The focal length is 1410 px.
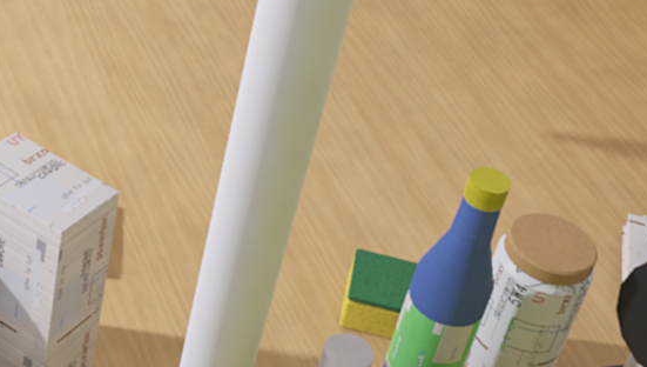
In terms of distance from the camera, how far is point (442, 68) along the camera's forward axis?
1545 millimetres

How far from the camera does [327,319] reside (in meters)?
1.19

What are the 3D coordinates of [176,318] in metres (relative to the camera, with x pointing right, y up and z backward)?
(-0.120, -0.110, -1.149)

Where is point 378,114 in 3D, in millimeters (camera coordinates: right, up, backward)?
(57, 71, -1447)

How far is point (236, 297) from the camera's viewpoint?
0.77 metres

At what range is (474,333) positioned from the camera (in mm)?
1058

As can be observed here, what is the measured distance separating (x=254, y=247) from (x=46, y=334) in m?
0.30

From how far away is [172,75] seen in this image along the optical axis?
4.667 feet

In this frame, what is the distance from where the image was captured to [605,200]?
1.41 meters

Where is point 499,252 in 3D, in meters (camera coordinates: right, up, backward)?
(0.140, -0.055, -1.116)

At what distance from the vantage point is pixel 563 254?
43.29 inches

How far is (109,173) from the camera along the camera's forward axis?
1279mm

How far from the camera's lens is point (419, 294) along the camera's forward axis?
1038 millimetres
